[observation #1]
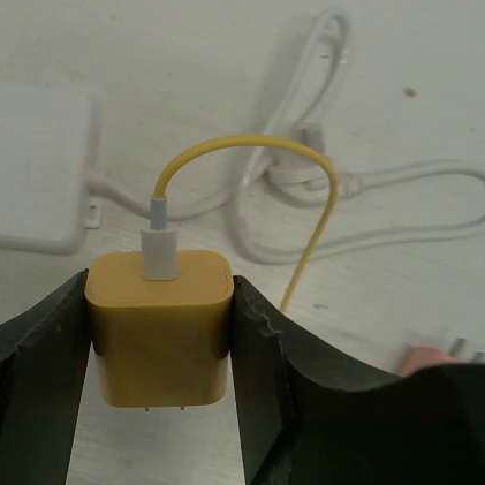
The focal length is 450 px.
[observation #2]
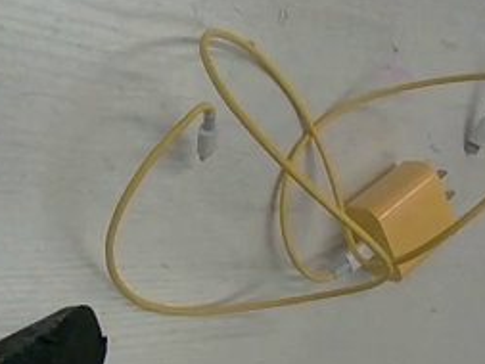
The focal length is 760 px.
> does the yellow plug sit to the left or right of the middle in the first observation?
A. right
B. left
B.
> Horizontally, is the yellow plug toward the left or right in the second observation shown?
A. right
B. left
A.
